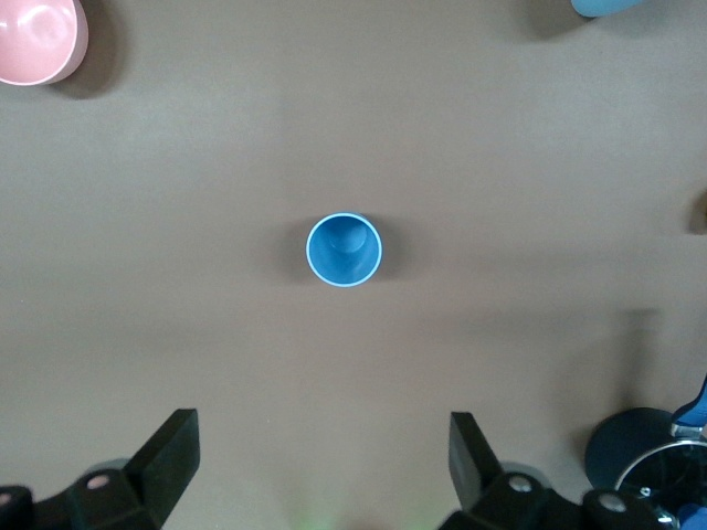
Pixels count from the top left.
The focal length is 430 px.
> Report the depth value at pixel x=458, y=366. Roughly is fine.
Somewhere near 59 cm.
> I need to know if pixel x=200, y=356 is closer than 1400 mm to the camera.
yes
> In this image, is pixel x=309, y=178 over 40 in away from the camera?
no
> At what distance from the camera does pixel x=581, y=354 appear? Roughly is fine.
58 cm from the camera.
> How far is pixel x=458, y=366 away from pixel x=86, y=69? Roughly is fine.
That's roughly 60 cm.
